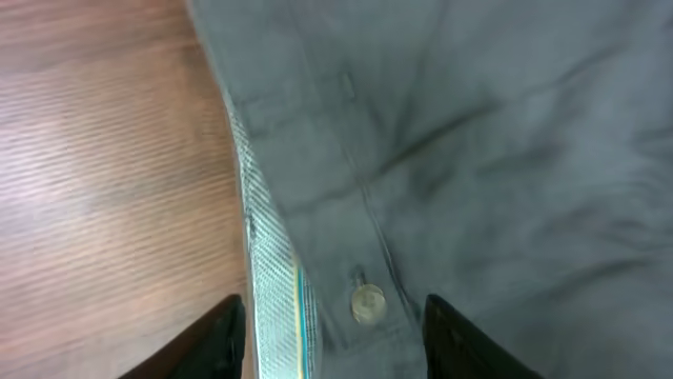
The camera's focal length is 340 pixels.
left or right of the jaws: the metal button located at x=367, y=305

right

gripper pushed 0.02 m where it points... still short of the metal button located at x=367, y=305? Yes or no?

yes

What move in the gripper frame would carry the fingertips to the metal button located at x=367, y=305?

0.015 m right, 0.048 m down, 0.050 m forward

